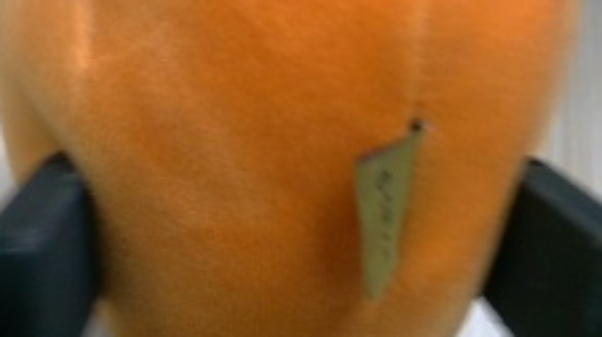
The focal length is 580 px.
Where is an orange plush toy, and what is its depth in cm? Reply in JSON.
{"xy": [271, 113], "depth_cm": 6.7}
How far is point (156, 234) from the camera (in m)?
0.08
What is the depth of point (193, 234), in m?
0.07
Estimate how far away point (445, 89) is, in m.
0.07
